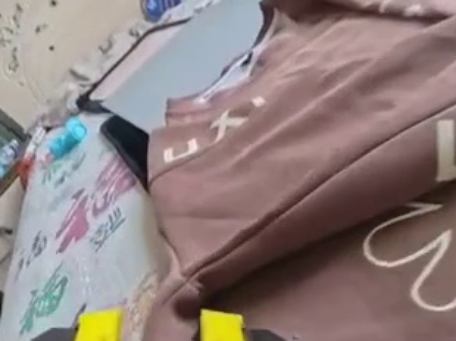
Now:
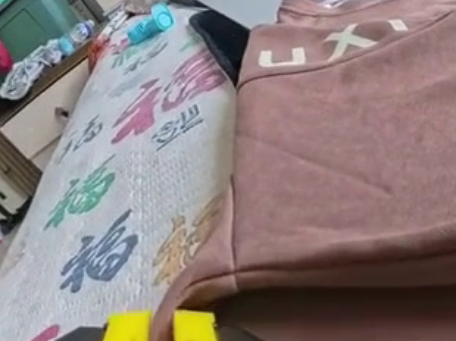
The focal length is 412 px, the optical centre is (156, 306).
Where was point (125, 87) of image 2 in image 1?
[58, 200]
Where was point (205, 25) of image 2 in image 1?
[113, 132]
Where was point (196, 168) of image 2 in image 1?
[128, 258]
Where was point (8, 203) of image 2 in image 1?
out of view
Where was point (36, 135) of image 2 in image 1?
out of view
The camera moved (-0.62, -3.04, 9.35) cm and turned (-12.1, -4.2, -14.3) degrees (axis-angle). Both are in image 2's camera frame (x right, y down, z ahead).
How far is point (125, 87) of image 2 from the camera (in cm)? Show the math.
In image 1: (58, 200)
Lens distortion: too large to triangulate
Depth by eye: about 71.2 cm
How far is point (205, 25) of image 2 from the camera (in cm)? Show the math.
In image 1: (113, 132)
Lens distortion: too large to triangulate
Depth by eye: about 64.2 cm
